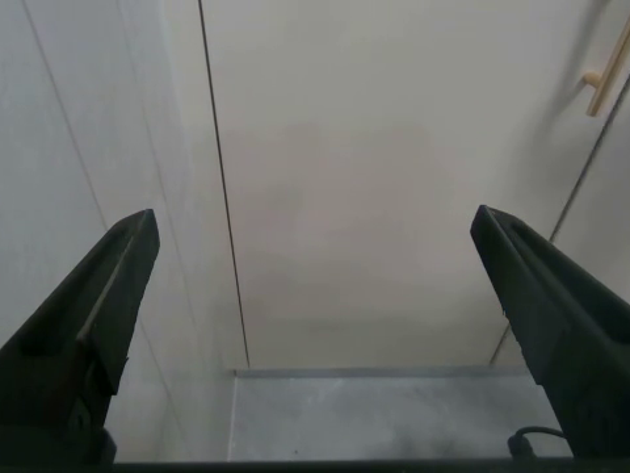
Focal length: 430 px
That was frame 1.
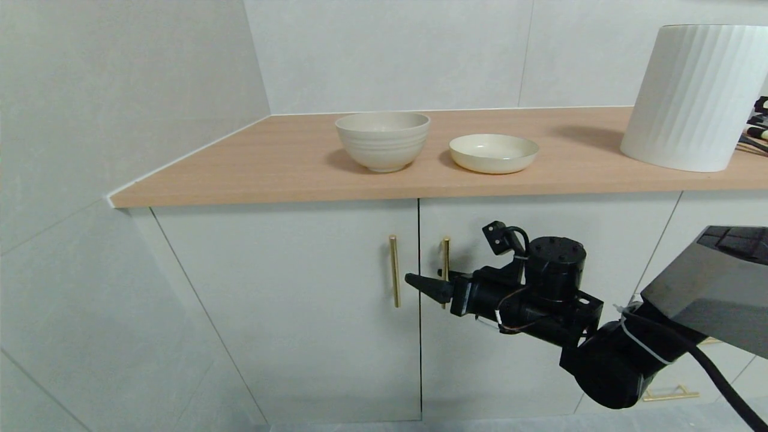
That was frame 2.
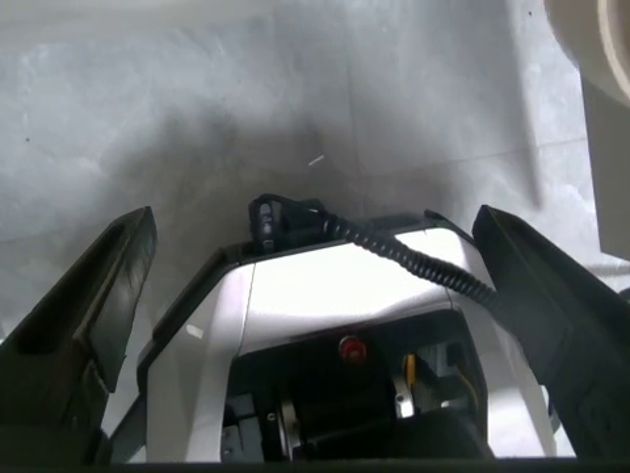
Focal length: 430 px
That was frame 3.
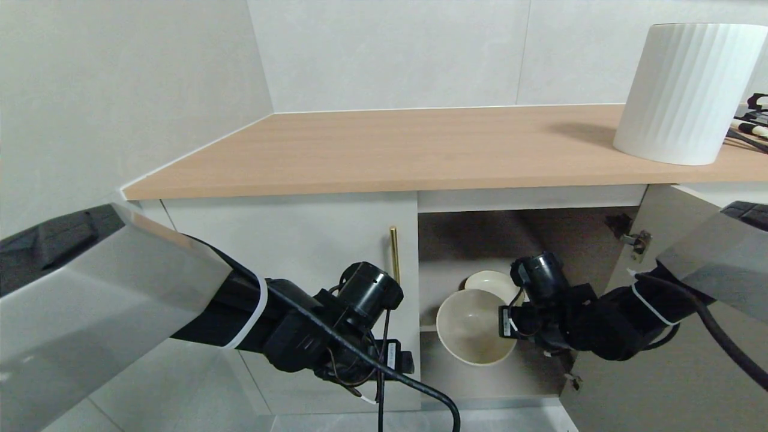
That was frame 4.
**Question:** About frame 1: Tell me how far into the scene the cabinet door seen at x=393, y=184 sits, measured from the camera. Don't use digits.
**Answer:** forty-seven centimetres

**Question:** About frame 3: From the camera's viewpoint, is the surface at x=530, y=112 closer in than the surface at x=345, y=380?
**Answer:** no

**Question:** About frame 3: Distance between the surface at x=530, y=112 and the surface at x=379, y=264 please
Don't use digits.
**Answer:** forty-five centimetres

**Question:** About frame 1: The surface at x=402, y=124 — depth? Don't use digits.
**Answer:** forty-two centimetres

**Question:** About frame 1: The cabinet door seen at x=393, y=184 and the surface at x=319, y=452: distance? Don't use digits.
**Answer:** forty-eight centimetres

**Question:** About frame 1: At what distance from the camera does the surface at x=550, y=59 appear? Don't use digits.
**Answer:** forty centimetres

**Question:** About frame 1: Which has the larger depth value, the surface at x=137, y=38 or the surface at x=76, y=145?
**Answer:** the surface at x=137, y=38

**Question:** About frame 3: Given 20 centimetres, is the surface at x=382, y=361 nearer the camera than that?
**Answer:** no

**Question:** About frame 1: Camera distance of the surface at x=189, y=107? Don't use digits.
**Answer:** thirty-nine centimetres

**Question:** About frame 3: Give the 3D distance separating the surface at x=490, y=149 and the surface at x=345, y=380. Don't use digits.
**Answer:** forty-six centimetres

